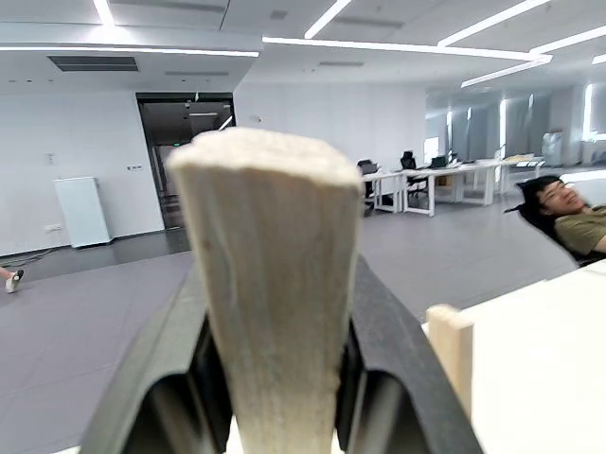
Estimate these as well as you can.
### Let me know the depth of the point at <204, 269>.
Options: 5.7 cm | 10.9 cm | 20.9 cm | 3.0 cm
5.7 cm

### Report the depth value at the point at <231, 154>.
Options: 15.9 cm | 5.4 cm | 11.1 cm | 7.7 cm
5.4 cm

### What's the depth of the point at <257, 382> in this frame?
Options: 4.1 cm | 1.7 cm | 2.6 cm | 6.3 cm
6.3 cm

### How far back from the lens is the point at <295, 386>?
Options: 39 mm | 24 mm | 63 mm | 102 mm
63 mm

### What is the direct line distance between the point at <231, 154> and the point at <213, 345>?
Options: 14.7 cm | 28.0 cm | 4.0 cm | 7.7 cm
4.0 cm

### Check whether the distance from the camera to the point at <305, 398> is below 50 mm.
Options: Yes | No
No

